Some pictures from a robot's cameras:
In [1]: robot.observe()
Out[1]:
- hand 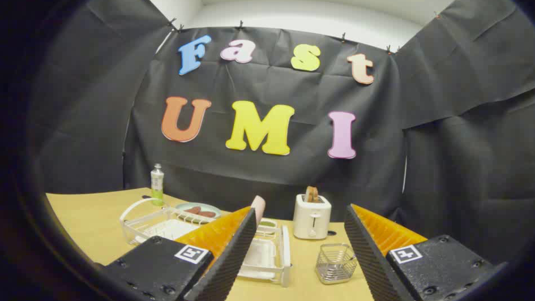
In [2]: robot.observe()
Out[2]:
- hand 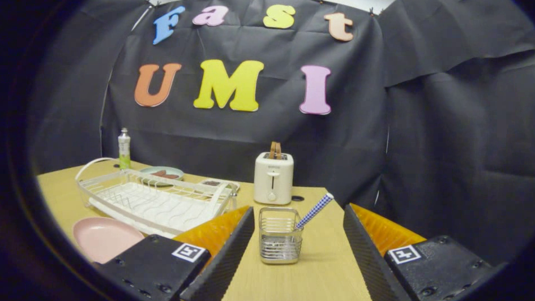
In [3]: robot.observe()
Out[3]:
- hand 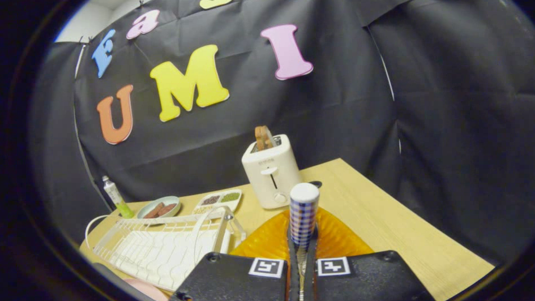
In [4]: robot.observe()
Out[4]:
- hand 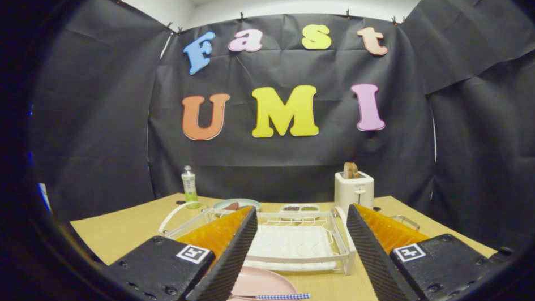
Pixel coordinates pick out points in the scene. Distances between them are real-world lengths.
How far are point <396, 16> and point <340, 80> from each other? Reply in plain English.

A straight line from point <396, 16> to point <340, 80> would be 1.039 metres long.

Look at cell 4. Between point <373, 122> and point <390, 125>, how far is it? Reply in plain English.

As the crow flies, point <390, 125> to point <373, 122> is 0.113 metres.

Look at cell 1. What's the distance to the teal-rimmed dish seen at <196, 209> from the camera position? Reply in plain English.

The z-distance from the camera to the teal-rimmed dish seen at <196, 209> is 0.742 metres.

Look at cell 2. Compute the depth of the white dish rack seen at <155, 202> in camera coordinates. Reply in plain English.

Measured from the camera, the white dish rack seen at <155, 202> is 0.413 metres away.

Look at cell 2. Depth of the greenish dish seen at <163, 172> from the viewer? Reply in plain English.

Looking through the camera, the greenish dish seen at <163, 172> is about 0.713 metres away.

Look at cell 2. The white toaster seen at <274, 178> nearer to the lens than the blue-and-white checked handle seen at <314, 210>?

nope

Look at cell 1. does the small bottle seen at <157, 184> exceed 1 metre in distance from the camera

nope

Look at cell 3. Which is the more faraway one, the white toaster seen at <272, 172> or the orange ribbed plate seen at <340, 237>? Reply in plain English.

Between the white toaster seen at <272, 172> and the orange ribbed plate seen at <340, 237>, the greater distance from the camera belongs to the white toaster.

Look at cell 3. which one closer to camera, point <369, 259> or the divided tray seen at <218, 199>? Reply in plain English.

Comparing point <369, 259> and the divided tray seen at <218, 199>, the smaller distance from the camera belongs to point <369, 259>.

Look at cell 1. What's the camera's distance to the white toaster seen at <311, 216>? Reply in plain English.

The distance from the camera to the white toaster seen at <311, 216> is 0.574 metres.

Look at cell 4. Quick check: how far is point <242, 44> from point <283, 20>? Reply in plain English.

The segment joining point <242, 44> and point <283, 20> has a length of 0.359 metres.

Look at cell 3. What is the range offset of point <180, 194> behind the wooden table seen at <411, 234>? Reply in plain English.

Compared with the wooden table seen at <411, 234>, point <180, 194> is farther from the lens by 0.591 metres.

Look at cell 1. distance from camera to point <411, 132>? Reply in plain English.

From where the picture was taken, point <411, 132> is about 0.837 metres away.

